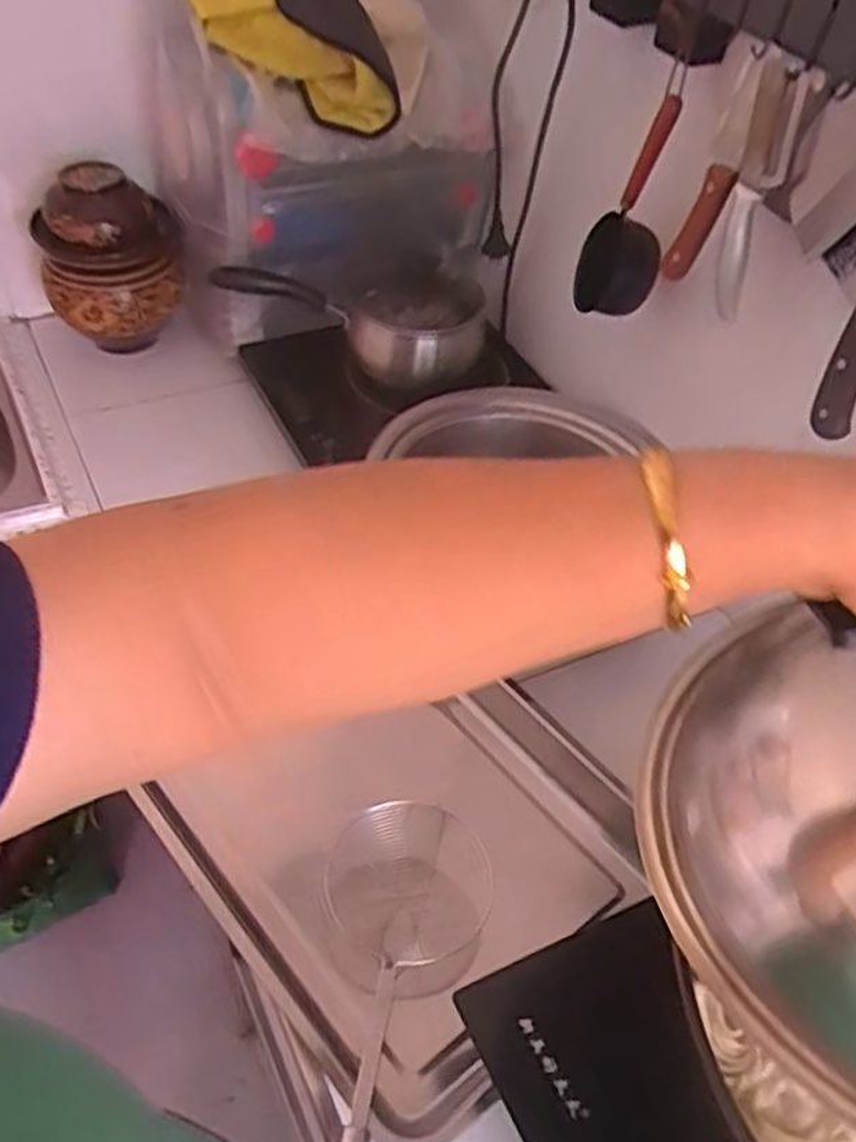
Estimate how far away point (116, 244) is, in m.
1.045
